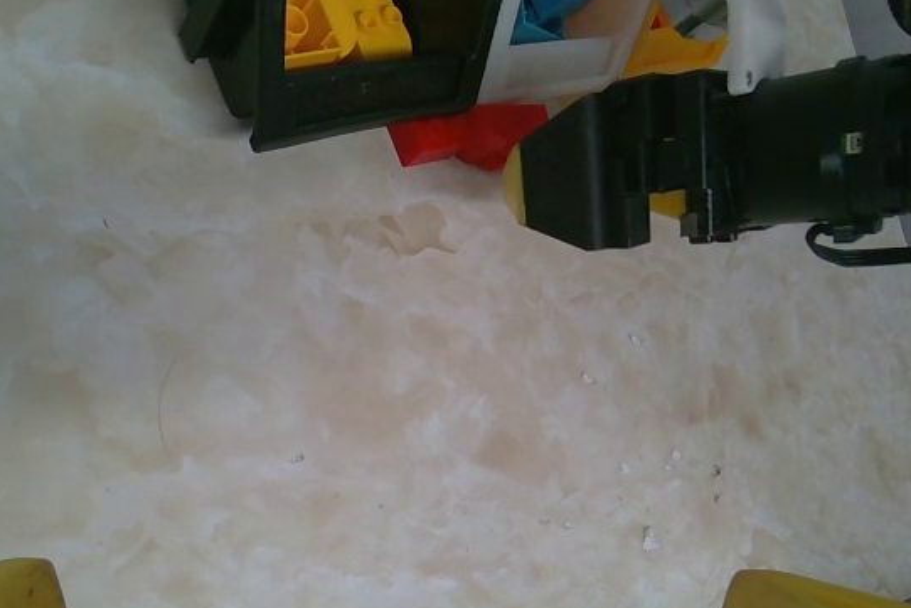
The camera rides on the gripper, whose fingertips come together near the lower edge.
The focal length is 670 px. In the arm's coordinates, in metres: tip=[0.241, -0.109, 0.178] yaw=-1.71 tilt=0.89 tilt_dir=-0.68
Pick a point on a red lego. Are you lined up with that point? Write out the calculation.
Red lego: at (479, 135)
Going straight down, the gripper lands at: (135, 562)
Error right in the image ≈ 0.134 m
Error up in the image ≈ 0.202 m
Image right, in the arm's axes = (cos(yaw), sin(yaw)) = (cos(-1.71), sin(-1.71)) = (-0.139, -0.990)
Image up, in the arm's axes = (-sin(yaw), cos(yaw)) = (0.990, -0.139)
Move = error right * image right + error up * image up = 0.134 * (-0.139, -0.990) + 0.202 * (0.990, -0.139) = (0.181, -0.161) m
Goal = tip + move = (0.241, -0.109) + (0.181, -0.161) = (0.422, -0.270) m
Distance to move = sqrt(0.181^2 + (-0.161)^2) = 0.242 m
Lined up (within 0.02 m)? 0.242 >= 0.02, so no
